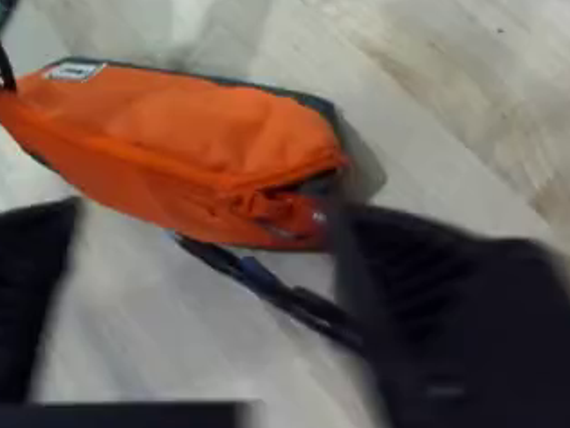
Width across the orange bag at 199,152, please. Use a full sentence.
To fit around the orange bag at 199,152, the fingers should spread 0.079 m.
